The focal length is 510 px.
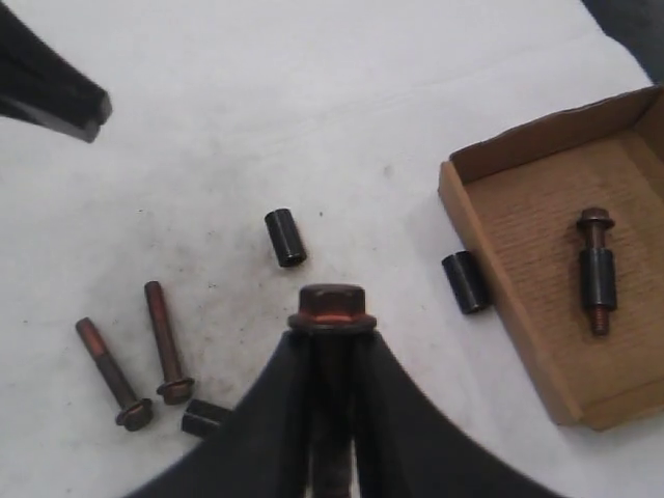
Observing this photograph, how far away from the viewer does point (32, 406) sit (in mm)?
296

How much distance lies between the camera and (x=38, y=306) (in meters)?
0.318

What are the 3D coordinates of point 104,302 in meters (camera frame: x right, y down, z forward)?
(-0.141, 0.047, 0.317)

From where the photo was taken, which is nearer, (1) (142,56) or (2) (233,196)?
(2) (233,196)

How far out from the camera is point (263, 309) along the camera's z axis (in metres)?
0.310

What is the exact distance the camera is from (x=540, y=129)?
313mm

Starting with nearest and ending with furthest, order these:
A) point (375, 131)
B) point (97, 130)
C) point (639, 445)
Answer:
1. point (97, 130)
2. point (639, 445)
3. point (375, 131)

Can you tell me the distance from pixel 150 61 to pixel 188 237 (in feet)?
0.493

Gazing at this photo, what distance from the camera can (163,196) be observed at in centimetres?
34.3

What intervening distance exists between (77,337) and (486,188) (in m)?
0.272

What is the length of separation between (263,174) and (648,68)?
0.284m

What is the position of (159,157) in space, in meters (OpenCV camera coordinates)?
(-0.121, -0.048, 0.355)

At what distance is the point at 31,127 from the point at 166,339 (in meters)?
0.198

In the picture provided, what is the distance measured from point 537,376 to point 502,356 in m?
0.025

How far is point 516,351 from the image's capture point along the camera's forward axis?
0.963 ft

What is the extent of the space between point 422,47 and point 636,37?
15.6 centimetres

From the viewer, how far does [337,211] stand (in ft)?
1.094

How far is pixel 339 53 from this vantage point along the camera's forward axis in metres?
0.383

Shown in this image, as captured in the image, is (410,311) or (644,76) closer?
(410,311)

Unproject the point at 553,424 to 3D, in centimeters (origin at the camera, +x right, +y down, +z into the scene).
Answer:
(12.0, 10.8, 27.7)

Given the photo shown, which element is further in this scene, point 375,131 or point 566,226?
point 375,131

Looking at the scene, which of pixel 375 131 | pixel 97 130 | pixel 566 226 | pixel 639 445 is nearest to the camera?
pixel 97 130

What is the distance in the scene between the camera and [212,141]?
35.8cm
